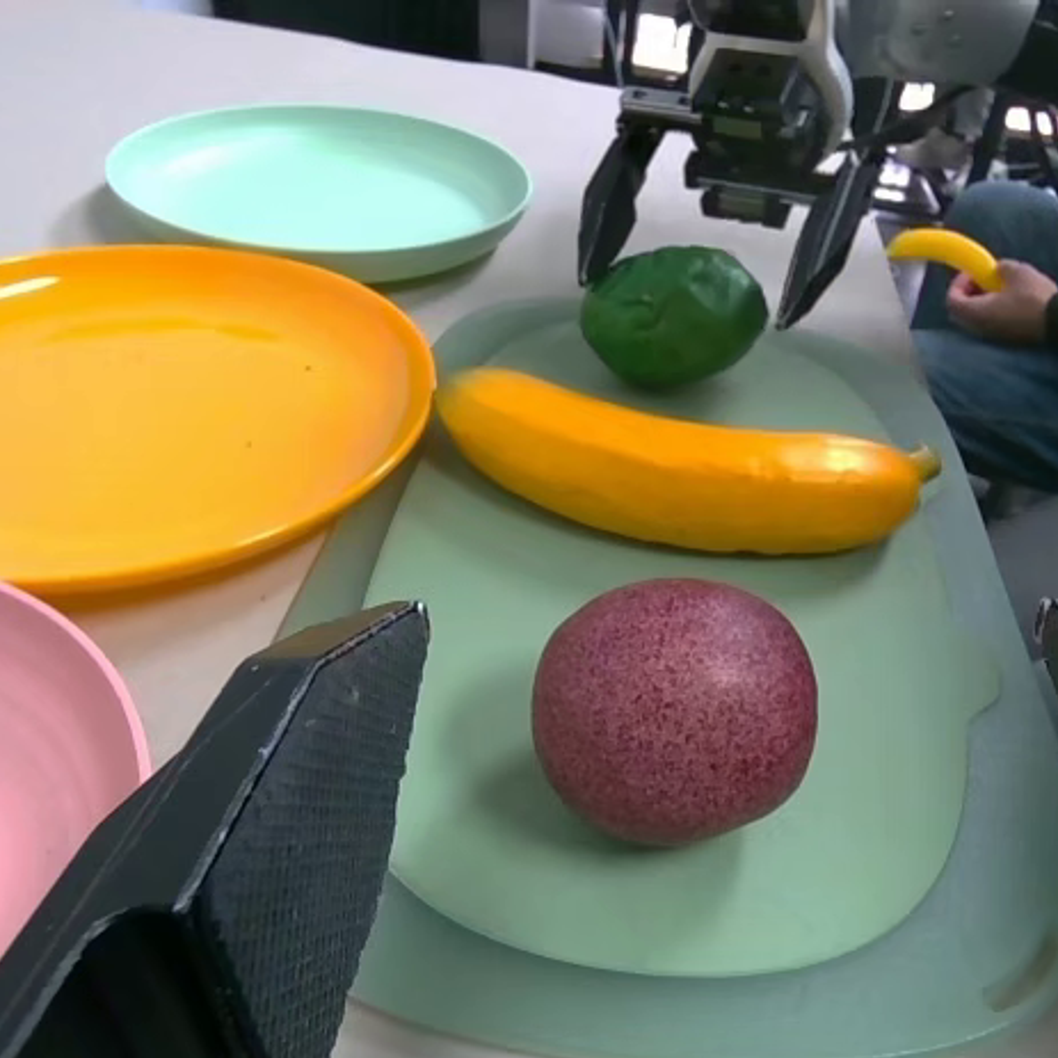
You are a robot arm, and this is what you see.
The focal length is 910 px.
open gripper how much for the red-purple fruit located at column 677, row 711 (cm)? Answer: 6 centimeters
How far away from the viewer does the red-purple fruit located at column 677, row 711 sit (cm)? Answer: 18 centimeters
